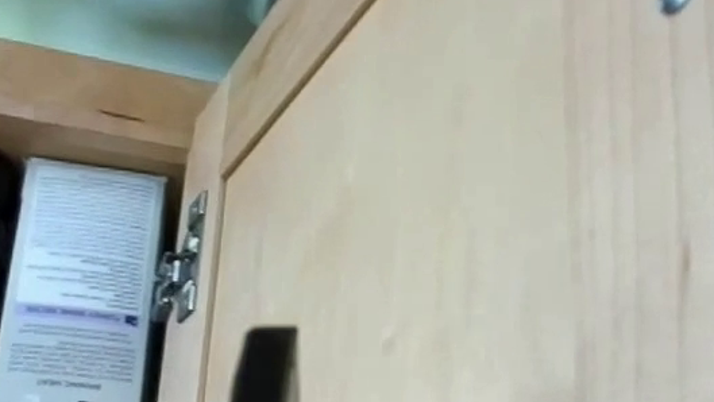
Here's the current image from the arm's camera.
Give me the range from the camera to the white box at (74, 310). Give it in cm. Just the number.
50
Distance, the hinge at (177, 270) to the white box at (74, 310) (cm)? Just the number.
7
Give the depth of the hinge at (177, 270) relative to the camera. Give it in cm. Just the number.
47
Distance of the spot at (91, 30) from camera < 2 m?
yes
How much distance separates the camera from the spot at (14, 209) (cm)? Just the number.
53
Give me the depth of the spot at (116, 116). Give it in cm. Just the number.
51
